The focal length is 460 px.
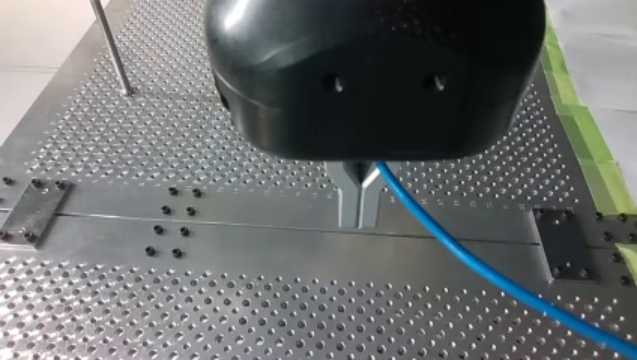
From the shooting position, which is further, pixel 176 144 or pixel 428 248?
pixel 176 144

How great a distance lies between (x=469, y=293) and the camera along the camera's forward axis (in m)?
0.492

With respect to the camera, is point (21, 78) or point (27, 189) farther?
point (21, 78)

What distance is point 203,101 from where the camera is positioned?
694 millimetres

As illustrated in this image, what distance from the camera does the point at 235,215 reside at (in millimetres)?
554

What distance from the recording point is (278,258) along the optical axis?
1.689 ft

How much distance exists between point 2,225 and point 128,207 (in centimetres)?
13.9

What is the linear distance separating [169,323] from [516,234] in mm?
401

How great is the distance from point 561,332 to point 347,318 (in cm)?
21.6

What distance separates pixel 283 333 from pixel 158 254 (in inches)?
6.79

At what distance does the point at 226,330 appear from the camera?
18.07 inches

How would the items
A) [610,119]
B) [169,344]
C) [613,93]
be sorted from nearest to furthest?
[169,344] < [610,119] < [613,93]

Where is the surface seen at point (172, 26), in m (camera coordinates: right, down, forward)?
(-0.275, -0.305, 0.832)

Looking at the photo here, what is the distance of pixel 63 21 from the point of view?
1.659 metres

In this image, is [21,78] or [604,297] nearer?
[604,297]

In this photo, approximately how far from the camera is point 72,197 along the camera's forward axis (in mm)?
567

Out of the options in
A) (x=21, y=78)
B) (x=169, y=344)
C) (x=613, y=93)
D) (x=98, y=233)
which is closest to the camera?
(x=169, y=344)

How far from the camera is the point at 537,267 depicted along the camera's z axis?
1.688 feet

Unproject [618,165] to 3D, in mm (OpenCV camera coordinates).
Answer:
(399, -39, 620)

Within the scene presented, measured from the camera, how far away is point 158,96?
2.295 feet

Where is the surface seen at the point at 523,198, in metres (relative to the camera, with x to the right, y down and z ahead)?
(0.253, 0.006, 0.581)

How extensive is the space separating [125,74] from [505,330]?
0.616 m

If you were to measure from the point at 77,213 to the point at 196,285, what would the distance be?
186 mm
